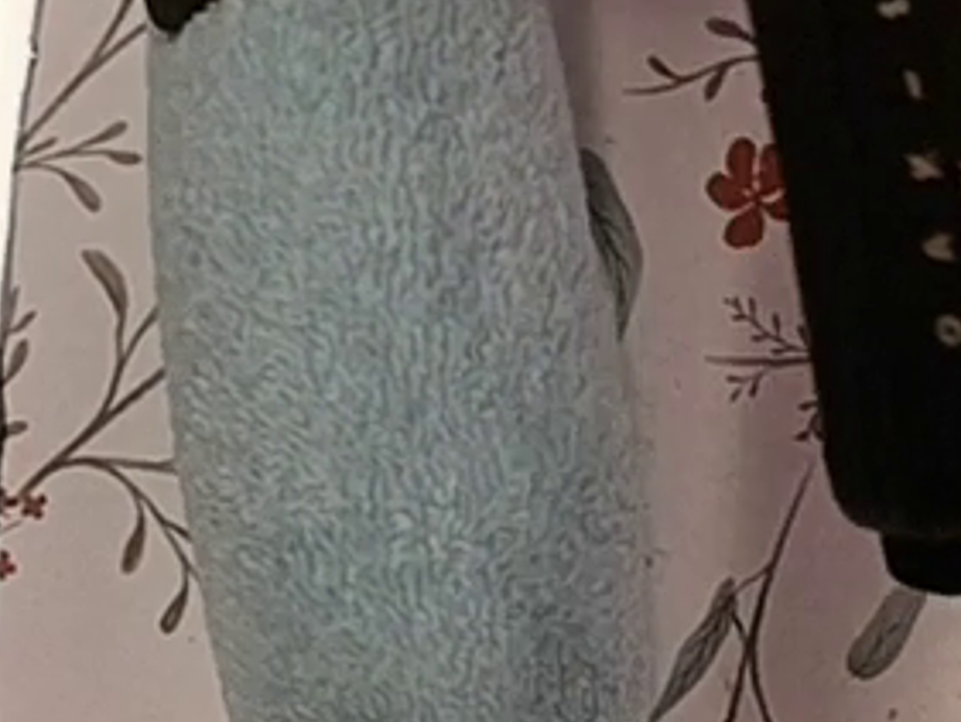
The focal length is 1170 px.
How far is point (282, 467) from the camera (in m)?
0.124
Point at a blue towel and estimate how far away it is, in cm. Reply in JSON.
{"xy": [401, 408], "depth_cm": 12.2}
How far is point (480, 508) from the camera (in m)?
0.122
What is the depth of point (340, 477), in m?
0.122
